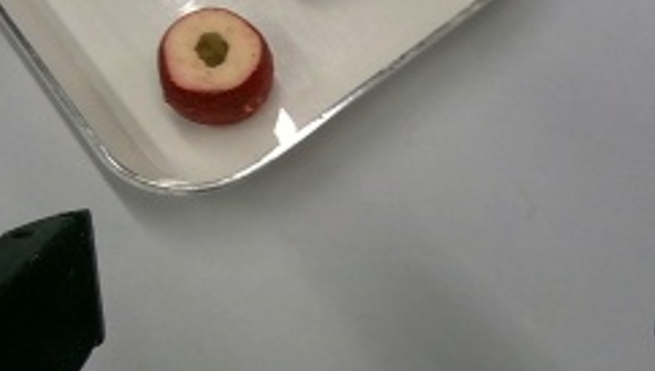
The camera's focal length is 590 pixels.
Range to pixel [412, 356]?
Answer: 0.148 meters
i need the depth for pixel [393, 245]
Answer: 0.157 meters
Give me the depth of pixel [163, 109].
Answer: 0.171 meters
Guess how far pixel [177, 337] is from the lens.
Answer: 0.151 meters
